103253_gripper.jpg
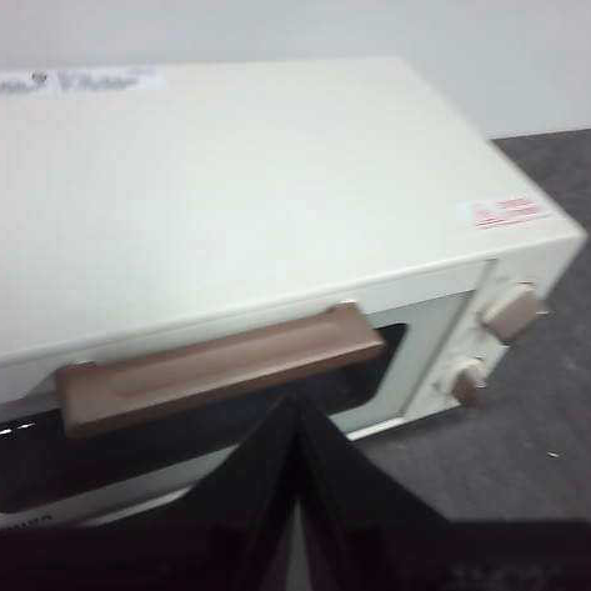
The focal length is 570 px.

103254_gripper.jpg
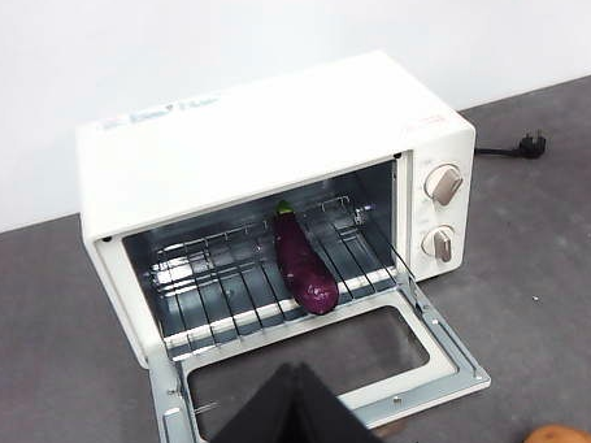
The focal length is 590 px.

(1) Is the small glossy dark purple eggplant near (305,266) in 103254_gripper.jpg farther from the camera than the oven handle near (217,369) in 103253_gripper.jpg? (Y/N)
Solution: Y
